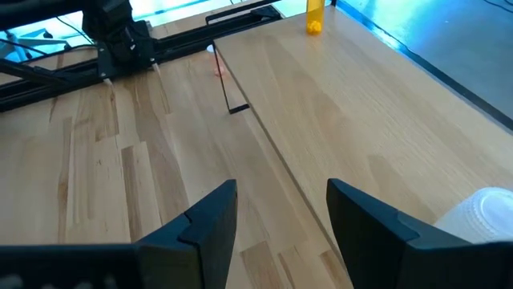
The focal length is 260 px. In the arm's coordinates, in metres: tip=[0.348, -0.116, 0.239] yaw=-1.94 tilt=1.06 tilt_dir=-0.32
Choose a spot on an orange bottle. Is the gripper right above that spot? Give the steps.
Orange bottle: pixel (315, 16)
Spot straight below the gripper: below the image
Offset right in the image ≈ 0.053 m
Offset up in the image ≈ 0.290 m
Image right, in the arm's axes = (cos(yaw), sin(yaw)) = (cos(-1.94), sin(-1.94)) = (-0.361, -0.933)
Image up, in the arm's axes = (-sin(yaw), cos(yaw)) = (0.933, -0.361)
Move = offset right × image right + offset up × image up = 0.053 × (-0.361, -0.933) + 0.290 × (0.933, -0.361) = (0.251, -0.154) m
Target = tip + move = (0.348, -0.116) + (0.251, -0.154) = (0.599, -0.270) m
Distance to move = √(0.251² + (-0.154)²) = 0.294 m
Lined up (within 0.02 m)? 0.294 ≥ 0.02, so no
